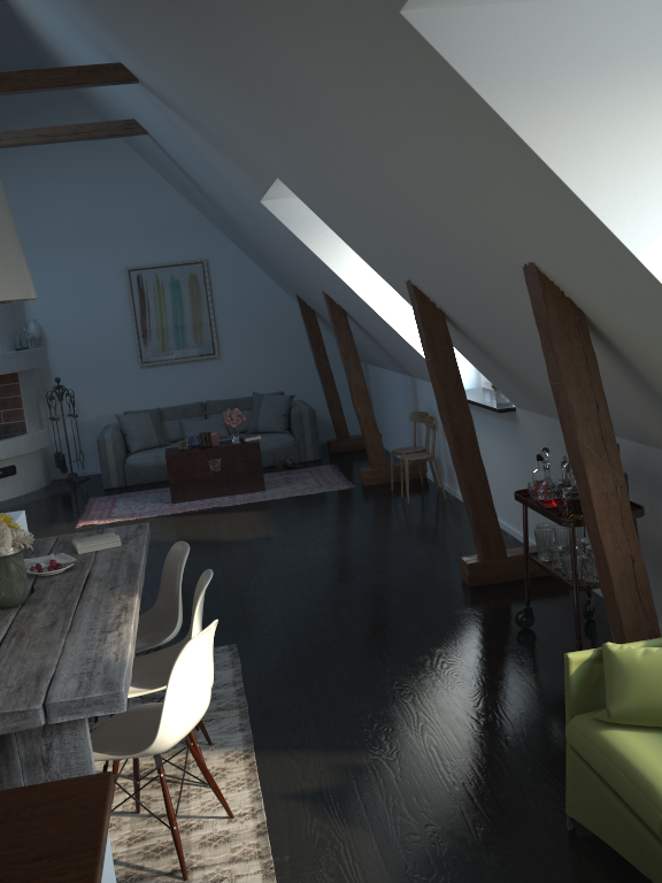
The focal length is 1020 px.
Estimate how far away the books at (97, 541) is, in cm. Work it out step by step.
Edge pixels: (74, 546), (120, 538)
True size ≈ 22.6 cm
Apparent size = √((120 − 74)² + (546 − 538)²) = 47 px
Depth = focal length × true size / apparent size = 1020 × 22.6 / 47 = 490.5 cm
